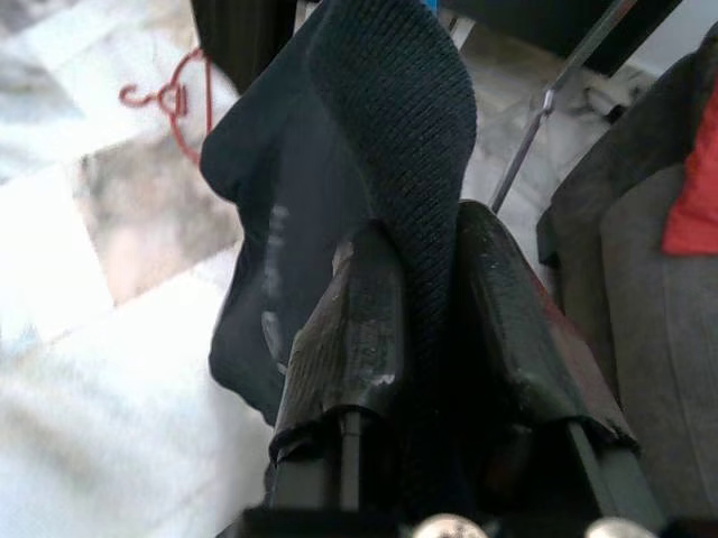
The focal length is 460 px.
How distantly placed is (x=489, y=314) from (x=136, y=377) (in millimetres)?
744

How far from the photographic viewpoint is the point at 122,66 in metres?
0.96

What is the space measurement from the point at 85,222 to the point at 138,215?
3.33 inches

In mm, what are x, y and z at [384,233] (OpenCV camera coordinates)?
(4, -5, 69)

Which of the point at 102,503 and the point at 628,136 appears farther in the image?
the point at 628,136

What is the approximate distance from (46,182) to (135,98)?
9.99 inches

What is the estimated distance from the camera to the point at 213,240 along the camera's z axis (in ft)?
2.72

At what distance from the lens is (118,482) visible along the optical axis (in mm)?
622

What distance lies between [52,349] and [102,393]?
104 millimetres

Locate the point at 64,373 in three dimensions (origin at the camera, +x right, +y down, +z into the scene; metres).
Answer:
(-0.436, 0.161, 0.665)

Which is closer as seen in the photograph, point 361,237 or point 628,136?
point 361,237

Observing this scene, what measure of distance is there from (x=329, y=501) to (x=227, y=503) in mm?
684

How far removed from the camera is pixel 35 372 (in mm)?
655

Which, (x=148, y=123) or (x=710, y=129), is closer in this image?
(x=710, y=129)

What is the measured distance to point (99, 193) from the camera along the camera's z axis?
812 millimetres

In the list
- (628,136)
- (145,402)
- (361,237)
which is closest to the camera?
(361,237)

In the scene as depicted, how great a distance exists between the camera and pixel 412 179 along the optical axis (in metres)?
0.07

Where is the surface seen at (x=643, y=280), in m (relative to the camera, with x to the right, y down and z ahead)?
(0.416, 0.023, 0.658)

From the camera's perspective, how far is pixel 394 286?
0.199 ft

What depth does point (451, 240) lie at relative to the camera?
0.222 feet

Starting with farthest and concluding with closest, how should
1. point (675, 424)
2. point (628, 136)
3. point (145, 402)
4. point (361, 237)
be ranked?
1. point (628, 136)
2. point (145, 402)
3. point (675, 424)
4. point (361, 237)

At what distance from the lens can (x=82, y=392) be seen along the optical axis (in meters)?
0.66

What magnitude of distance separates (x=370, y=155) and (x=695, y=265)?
0.69 metres
